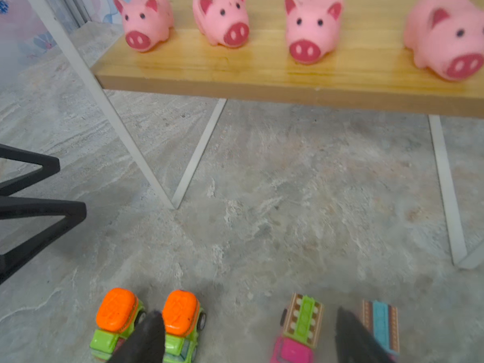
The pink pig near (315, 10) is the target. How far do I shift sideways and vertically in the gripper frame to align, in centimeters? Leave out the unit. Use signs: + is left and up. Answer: [-3.7, 9.3]
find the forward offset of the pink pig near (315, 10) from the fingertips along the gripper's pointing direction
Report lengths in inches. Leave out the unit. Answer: 4.1
